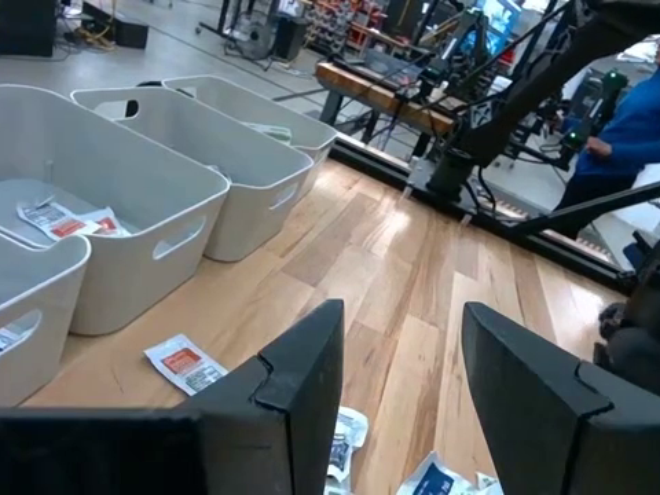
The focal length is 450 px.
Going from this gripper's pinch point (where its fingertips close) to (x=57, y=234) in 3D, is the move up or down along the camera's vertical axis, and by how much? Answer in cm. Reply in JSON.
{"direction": "up", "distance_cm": 3.0}

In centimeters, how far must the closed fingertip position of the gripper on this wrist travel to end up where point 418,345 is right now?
30.0

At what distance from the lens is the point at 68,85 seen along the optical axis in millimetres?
2666

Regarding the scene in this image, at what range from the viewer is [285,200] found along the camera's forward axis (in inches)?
17.08

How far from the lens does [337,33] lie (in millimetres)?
3408

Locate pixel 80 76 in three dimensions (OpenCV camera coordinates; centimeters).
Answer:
(-151.7, -104.6, 283.5)

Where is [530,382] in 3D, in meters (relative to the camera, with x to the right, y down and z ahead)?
(0.032, 0.022, 0.069)

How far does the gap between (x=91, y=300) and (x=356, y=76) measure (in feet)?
3.854

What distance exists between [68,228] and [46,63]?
320.6 cm

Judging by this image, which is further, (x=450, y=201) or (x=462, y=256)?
(x=450, y=201)

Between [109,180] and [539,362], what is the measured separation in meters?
0.404

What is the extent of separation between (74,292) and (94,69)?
11.057 feet

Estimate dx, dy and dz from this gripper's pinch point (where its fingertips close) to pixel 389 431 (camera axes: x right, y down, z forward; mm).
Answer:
(22, 105, 191)

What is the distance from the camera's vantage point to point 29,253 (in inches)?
9.92

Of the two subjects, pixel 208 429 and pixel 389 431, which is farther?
pixel 389 431

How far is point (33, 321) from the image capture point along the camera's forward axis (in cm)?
23.7

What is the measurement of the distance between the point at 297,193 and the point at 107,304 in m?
0.226

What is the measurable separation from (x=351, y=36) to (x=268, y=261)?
3.376m

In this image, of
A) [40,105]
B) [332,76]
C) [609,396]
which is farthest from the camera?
[332,76]

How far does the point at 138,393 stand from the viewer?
0.865 feet

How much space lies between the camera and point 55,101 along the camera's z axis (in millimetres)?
384

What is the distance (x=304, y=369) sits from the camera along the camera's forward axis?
0.071 m

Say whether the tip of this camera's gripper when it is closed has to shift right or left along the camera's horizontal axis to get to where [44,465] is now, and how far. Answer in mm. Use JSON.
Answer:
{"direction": "left", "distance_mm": 42}

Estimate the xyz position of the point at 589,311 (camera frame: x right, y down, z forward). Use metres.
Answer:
(0.365, 0.090, 0.596)

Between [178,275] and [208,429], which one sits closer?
[208,429]

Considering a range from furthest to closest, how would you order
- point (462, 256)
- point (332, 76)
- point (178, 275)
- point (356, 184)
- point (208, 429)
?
point (332, 76), point (356, 184), point (462, 256), point (178, 275), point (208, 429)

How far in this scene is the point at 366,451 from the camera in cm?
27.8
